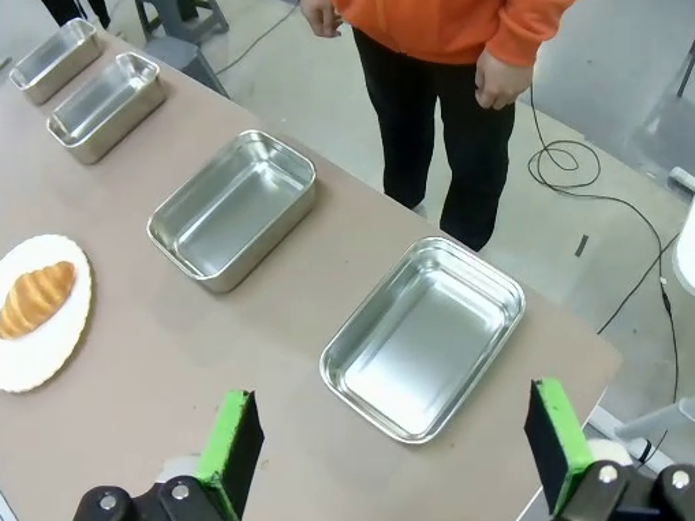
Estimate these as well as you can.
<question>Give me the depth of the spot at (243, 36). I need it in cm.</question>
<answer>Approximately 220.9cm.</answer>
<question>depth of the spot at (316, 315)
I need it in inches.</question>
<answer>Approximately 20.4in.</answer>
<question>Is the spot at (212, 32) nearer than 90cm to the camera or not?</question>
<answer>No.</answer>
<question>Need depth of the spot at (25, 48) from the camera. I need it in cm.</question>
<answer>Approximately 236.4cm.</answer>
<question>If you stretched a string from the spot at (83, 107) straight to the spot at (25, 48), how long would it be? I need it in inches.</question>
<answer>Approximately 98.1in.</answer>
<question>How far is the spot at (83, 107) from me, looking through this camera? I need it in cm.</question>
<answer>Approximately 70.6cm.</answer>
